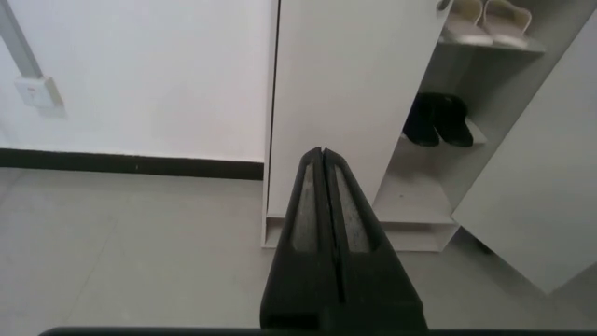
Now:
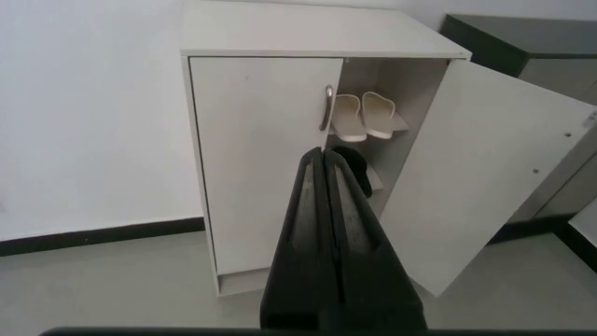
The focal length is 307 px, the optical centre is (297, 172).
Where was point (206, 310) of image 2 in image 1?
[250, 261]
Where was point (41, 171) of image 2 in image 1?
[104, 75]
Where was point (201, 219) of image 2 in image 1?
[262, 165]
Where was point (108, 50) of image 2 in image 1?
out of view
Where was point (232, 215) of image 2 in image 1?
[304, 124]
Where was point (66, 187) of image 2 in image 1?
[126, 99]
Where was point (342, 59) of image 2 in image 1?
out of view
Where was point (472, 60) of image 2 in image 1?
out of view
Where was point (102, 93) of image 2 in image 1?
out of view
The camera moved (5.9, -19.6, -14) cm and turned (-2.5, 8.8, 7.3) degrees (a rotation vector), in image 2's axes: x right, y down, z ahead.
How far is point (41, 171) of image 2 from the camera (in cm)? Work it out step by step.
Match in image 1: (104, 75)
Lens distortion: small
Corrected for the turn = (104, 75) rotated by (2.5, -8.8, -7.3) degrees = (13, 79)
Disparity in y = 79 - 171 = -92 px
Pixels from centre = 79 - 172 = -93 px
Depth = (focal length * move down - pixels from centre * move ahead) / disparity = (307 * (-19.6) - (-93) * (-14)) / (-92) = (-6017.2 - 1302) / (-92) = -7319.2 / (-92) = 79.6 cm
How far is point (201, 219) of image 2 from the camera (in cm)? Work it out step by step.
Match in image 1: (262, 165)
Lens distortion: small
Corrected for the turn = (262, 165) rotated by (2.5, -8.8, -7.3) degrees = (212, 159)
Disparity in y = 159 - 219 = -60 px
Pixels from centre = 159 - 172 = -13 px
Depth = (focal length * move down - pixels from centre * move ahead) / disparity = (307 * (-19.6) - (-13) * (-14)) / (-60) = (-6017.2 - 182) / (-60) = -6199.2 / (-60) = 103.3 cm
